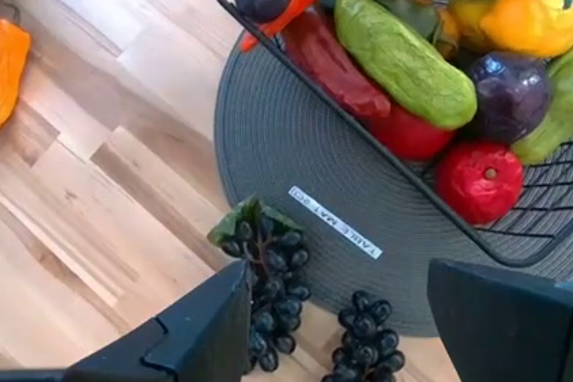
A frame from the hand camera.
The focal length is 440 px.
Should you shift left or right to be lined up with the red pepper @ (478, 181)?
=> Right.
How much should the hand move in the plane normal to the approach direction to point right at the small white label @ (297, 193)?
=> Left by 1.5 cm / down by 7.8 cm.
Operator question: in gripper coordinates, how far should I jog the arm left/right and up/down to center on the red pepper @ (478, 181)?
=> Right by 12.2 cm / down by 4.5 cm.
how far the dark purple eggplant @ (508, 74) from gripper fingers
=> 26.0 cm.
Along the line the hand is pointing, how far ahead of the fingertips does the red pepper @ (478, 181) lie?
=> 22.0 cm.
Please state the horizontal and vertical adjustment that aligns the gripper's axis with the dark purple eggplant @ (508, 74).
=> Right by 13.2 cm / up by 3.2 cm.
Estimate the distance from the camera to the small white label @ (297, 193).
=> 40.2 cm.
